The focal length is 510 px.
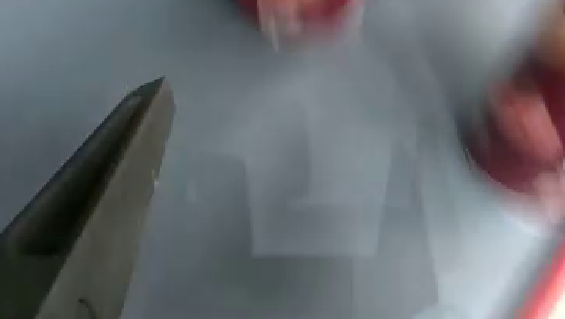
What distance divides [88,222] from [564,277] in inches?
7.40

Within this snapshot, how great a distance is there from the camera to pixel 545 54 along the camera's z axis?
0.16 meters

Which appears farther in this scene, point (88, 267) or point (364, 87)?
point (364, 87)

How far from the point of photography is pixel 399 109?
23.5 centimetres

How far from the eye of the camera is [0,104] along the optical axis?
9.85 inches

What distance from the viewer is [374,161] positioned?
224 mm

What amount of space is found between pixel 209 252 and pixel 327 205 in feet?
0.17

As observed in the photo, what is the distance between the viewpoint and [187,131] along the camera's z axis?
23.7cm

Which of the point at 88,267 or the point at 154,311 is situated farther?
the point at 154,311

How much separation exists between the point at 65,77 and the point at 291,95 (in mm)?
109

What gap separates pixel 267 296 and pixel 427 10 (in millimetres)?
165

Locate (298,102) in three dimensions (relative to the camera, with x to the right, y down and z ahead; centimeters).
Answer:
(0.9, -2.6, 24.0)

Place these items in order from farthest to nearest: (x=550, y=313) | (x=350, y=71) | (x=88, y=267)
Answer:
(x=350, y=71), (x=550, y=313), (x=88, y=267)

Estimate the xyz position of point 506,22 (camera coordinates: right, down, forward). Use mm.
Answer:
(119, -72, 254)

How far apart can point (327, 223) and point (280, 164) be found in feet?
0.11

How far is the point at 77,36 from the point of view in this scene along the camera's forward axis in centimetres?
26.5

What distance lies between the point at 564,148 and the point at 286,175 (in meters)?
0.11

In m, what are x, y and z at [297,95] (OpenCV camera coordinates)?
(0.008, -0.030, 0.241)

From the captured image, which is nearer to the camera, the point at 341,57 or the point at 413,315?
the point at 413,315

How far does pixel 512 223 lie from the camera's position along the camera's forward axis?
20.8cm

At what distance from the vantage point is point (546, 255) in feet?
0.67

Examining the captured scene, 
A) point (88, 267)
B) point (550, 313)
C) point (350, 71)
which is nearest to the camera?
point (88, 267)

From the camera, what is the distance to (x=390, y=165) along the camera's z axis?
8.77 inches
